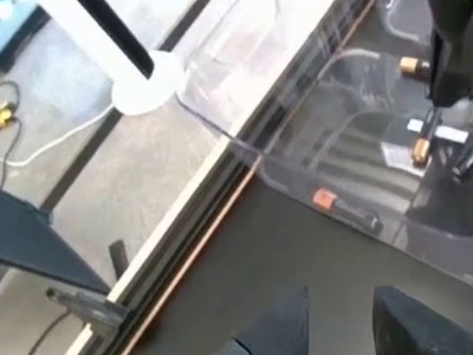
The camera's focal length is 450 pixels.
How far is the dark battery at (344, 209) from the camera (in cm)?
32.6
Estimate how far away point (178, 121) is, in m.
1.618
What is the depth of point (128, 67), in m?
1.655
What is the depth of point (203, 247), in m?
0.362
